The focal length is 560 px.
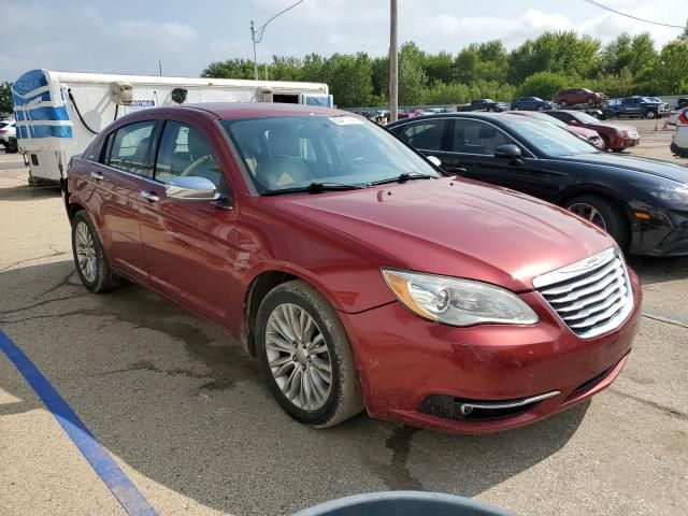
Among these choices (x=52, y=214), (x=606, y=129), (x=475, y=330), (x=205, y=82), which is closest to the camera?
(x=475, y=330)

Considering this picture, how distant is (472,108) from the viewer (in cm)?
4869

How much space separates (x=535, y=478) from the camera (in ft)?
8.18

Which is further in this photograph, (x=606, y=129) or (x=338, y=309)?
(x=606, y=129)

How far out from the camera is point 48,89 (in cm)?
1067

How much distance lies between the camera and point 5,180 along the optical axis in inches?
620

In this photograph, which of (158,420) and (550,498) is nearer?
(550,498)

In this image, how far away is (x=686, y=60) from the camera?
6222 centimetres

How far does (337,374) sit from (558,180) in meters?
4.18

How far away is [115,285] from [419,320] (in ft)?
11.7

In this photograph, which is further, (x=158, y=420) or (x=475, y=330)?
(x=158, y=420)

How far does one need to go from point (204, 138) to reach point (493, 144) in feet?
13.1

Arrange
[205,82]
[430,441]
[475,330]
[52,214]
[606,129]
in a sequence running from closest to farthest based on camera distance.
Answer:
[475,330]
[430,441]
[52,214]
[205,82]
[606,129]

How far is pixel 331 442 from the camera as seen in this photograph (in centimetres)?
278

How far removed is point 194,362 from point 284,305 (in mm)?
1168

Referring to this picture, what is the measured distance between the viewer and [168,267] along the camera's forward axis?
383 cm

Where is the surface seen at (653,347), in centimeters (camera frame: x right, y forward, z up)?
(209, 381, -61)

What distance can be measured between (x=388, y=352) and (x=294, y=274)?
665mm

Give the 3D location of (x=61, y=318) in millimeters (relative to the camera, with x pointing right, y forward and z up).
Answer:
(-2288, 4562, -492)

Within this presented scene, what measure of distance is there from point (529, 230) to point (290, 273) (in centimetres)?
122

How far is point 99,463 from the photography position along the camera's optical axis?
265cm

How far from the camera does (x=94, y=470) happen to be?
2600 millimetres

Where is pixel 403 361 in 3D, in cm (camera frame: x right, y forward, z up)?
(25, 239, -44)
